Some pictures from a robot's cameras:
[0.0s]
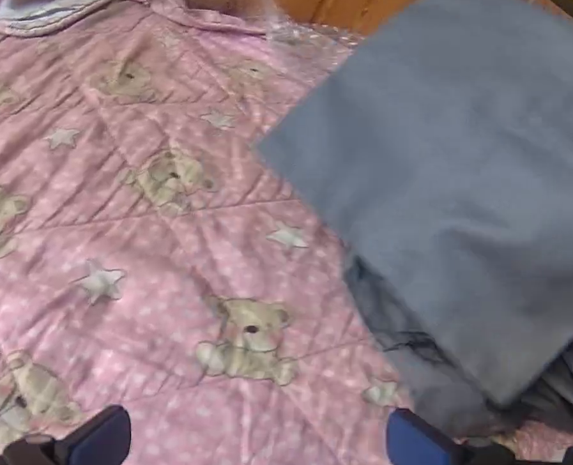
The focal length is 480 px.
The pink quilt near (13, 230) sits 24.0 centimetres from the camera.
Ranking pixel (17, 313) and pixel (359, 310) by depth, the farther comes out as pixel (359, 310).
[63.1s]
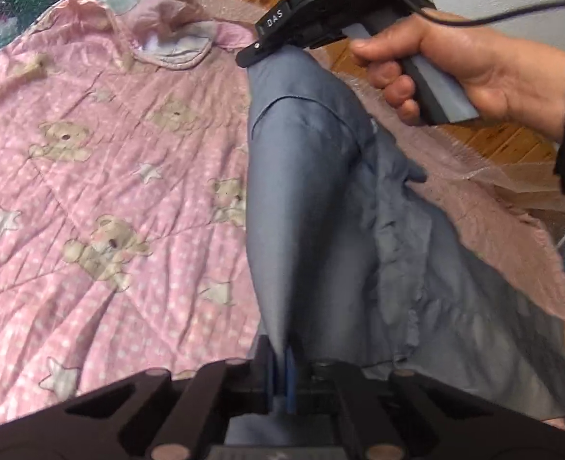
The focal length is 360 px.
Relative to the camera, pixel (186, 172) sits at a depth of 30.8 centimetres.
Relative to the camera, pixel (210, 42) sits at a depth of 48.1 centimetres.
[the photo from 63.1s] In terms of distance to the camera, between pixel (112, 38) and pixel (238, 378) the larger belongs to pixel (112, 38).
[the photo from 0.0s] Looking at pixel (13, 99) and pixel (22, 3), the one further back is pixel (22, 3).
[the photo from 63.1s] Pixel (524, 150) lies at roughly 70.8 centimetres from the camera.
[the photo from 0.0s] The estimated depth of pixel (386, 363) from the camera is 28.0 centimetres.
